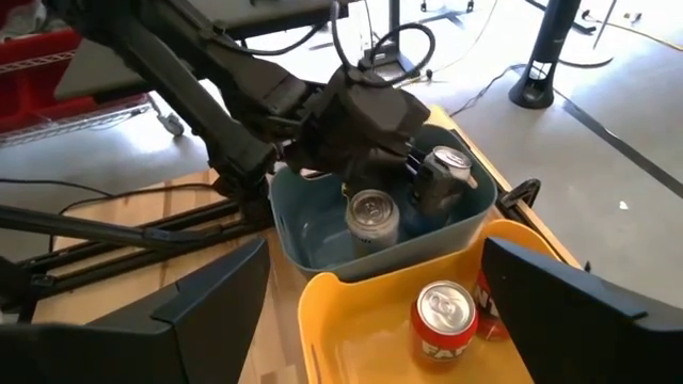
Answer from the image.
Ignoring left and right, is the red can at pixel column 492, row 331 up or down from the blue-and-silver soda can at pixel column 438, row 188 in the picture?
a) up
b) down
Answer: b) down
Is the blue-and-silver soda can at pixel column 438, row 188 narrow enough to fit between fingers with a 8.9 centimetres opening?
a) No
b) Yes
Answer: b) Yes
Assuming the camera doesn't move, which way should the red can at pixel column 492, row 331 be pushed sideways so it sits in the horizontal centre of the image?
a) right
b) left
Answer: b) left
